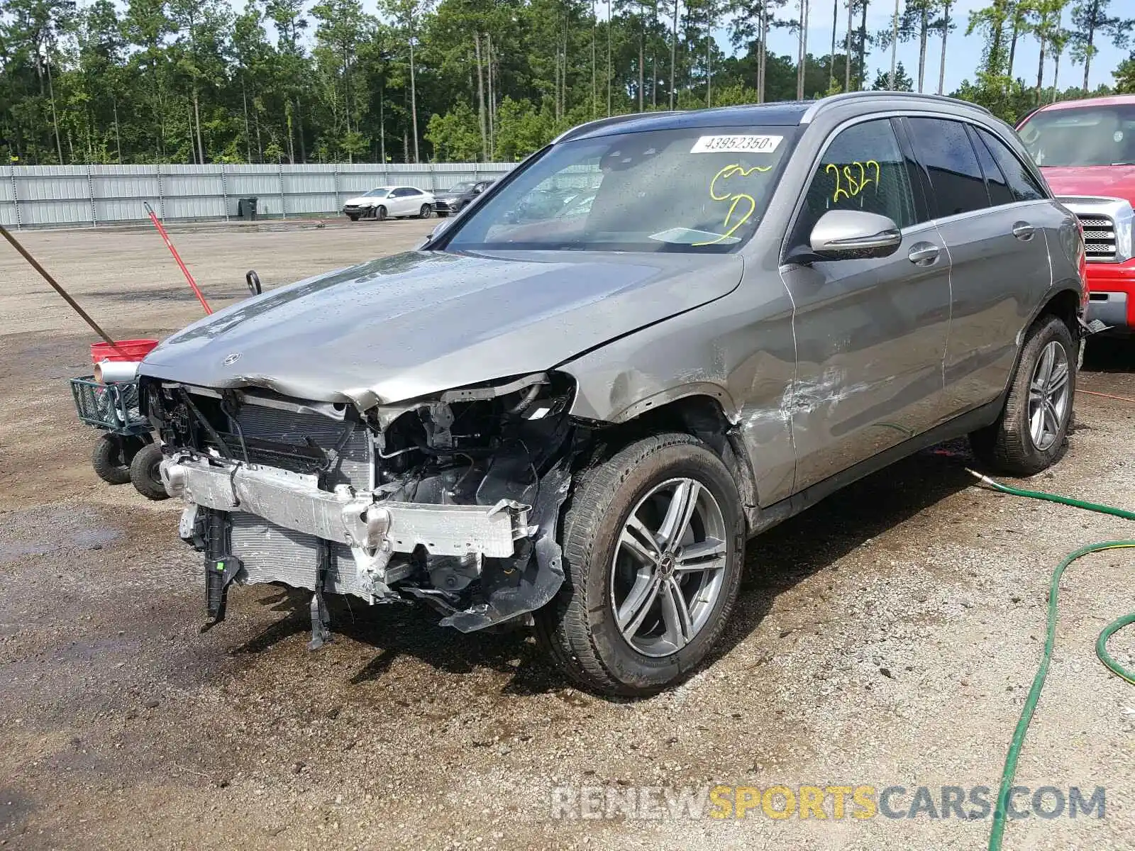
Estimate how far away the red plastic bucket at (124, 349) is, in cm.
564.8
